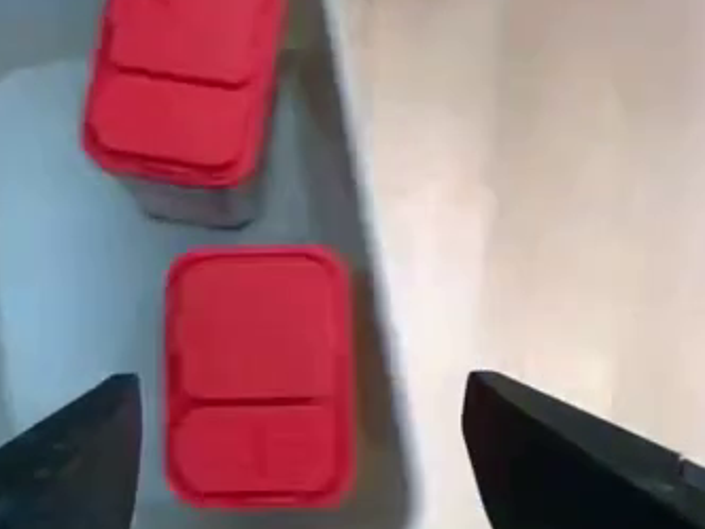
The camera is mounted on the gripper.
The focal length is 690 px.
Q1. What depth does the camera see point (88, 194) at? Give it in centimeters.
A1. 25.3

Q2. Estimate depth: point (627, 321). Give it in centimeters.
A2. 27.1

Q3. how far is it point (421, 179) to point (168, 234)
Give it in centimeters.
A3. 9.7

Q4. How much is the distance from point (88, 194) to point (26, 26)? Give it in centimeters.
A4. 6.4

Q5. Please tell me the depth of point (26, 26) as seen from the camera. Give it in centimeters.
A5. 23.9

